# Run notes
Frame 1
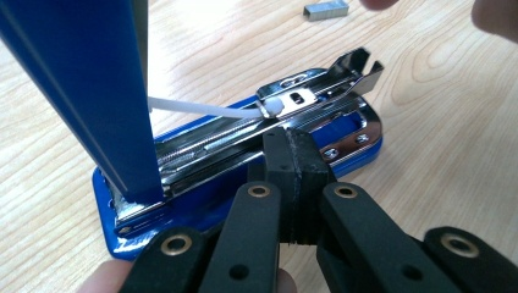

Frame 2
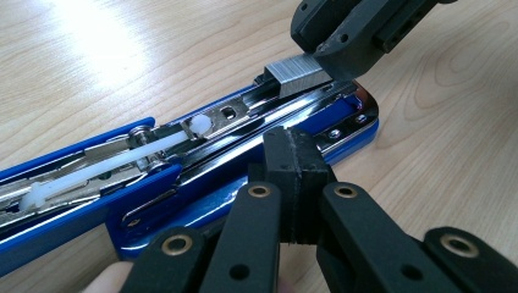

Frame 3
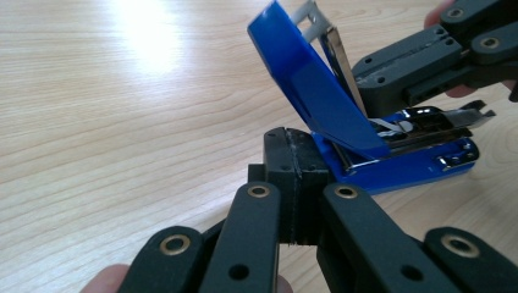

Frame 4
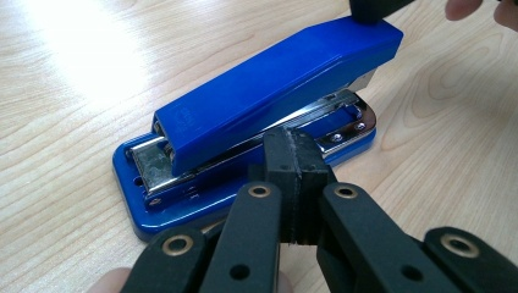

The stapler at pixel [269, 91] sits 3.6 inches from the camera.
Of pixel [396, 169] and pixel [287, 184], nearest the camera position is pixel [287, 184].
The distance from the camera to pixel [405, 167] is 5.9 inches.
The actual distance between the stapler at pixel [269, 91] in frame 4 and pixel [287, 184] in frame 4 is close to 1.3 inches.
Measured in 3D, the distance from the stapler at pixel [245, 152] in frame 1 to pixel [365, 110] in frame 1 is 2.5 inches.
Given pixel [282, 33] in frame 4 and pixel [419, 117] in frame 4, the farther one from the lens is pixel [282, 33] in frame 4.
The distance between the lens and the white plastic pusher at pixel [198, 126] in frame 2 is 3.8 inches.
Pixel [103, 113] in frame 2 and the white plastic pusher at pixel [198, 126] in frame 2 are 2.8 inches apart.
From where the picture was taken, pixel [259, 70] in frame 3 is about 8.3 inches away.
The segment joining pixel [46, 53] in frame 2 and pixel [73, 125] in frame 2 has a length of 2.5 inches.
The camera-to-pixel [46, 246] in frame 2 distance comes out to 3.1 inches.
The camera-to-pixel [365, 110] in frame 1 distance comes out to 5.0 inches.
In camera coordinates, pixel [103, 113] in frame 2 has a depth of 5.3 inches.
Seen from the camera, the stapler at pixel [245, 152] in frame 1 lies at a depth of 4.2 inches.
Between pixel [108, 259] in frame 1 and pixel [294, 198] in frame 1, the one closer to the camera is pixel [294, 198] in frame 1.
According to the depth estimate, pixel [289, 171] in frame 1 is 3.2 inches from the camera.
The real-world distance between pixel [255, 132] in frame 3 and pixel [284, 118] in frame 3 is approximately 1.0 inches.
